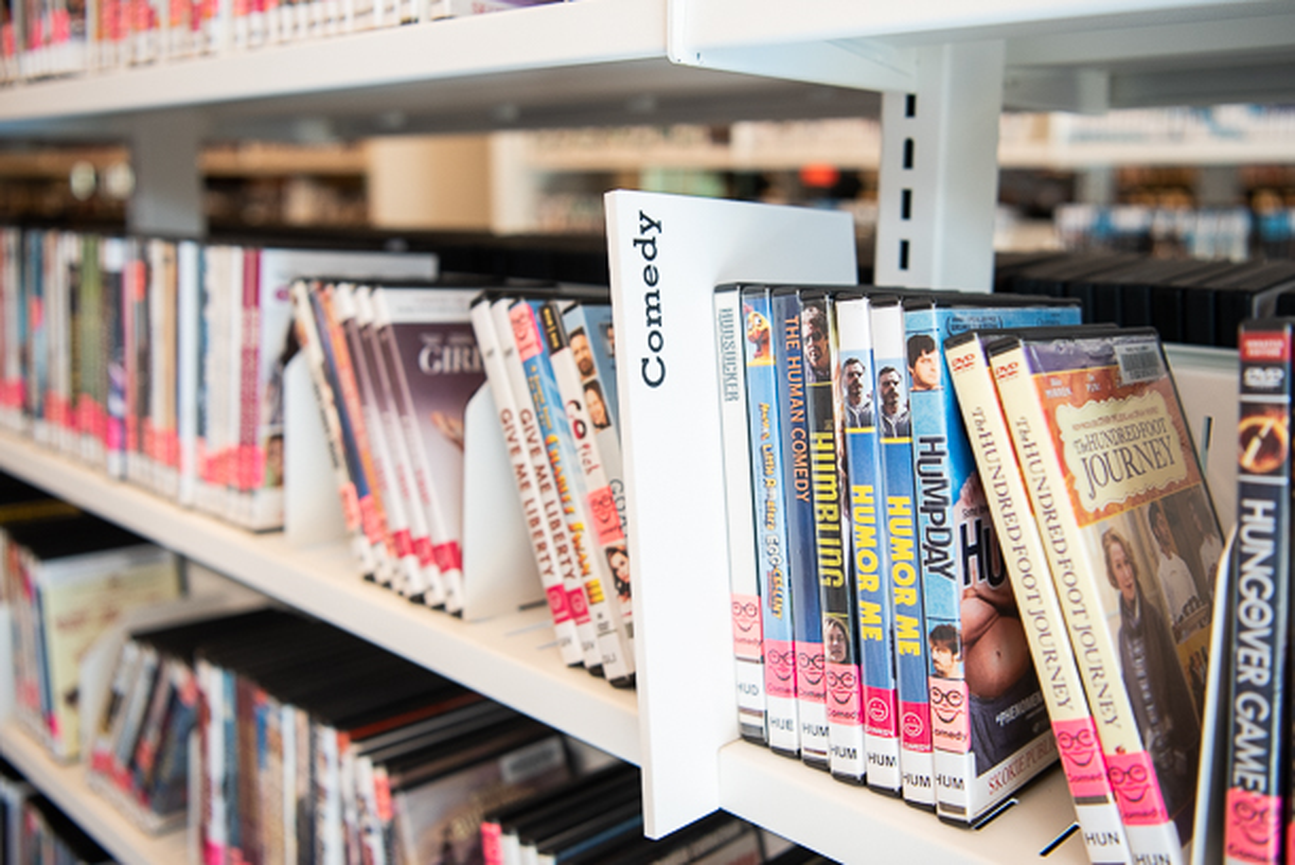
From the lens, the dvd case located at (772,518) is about 62.9 centimeters away.
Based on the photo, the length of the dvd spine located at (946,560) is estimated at 19.0 centimeters.
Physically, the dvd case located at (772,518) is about 18.6 centimeters in length.
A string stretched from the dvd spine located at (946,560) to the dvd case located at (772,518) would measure 7.8 centimeters.
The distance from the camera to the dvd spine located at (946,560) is 58.0 centimeters.
